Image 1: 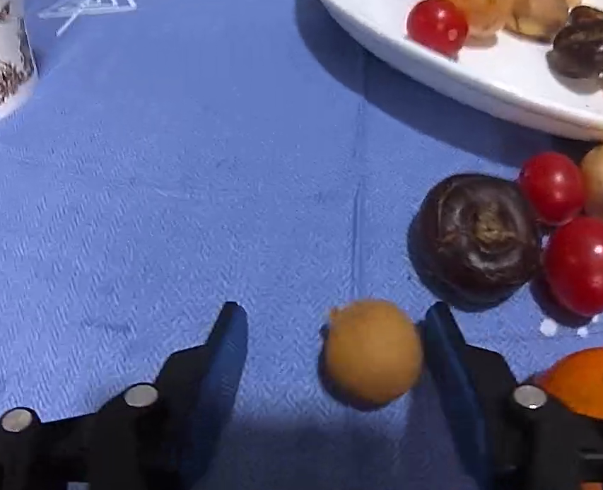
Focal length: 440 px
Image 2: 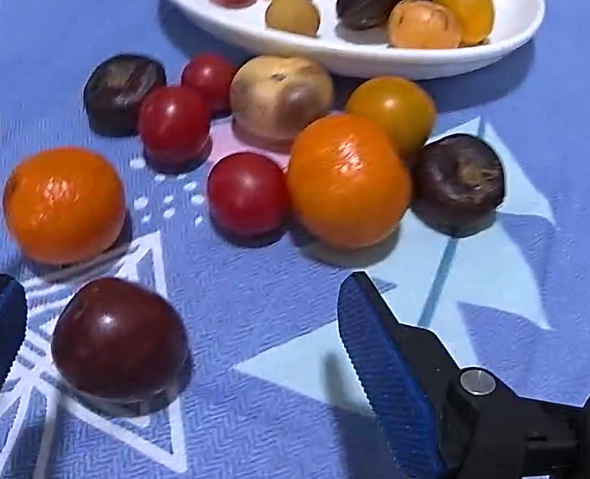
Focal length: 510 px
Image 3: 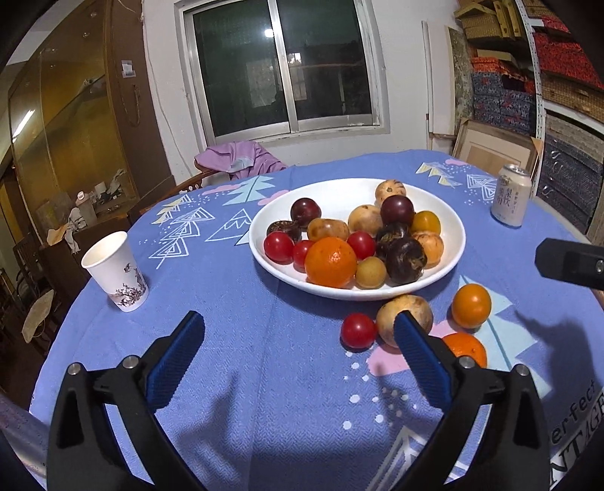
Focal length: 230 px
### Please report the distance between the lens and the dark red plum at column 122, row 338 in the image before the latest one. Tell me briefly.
About 12.6 cm from the camera.

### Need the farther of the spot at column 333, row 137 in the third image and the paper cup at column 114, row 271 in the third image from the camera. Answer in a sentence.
The more distant is the spot at column 333, row 137 in the third image.

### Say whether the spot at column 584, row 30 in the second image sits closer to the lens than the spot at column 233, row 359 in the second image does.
no

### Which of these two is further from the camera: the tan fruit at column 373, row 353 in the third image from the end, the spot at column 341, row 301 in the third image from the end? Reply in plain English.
Farther: the spot at column 341, row 301 in the third image from the end

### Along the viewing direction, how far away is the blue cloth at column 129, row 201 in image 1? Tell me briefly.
Depth: 15.6 cm.

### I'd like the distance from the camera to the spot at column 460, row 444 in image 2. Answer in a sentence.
That's 7.7 cm.

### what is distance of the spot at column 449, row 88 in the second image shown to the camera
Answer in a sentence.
I'd say 25.7 cm.

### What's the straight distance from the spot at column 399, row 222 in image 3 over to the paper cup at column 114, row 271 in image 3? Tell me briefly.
Straight line: 31.7 cm.

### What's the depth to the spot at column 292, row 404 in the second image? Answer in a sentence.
It's about 15.3 cm away.

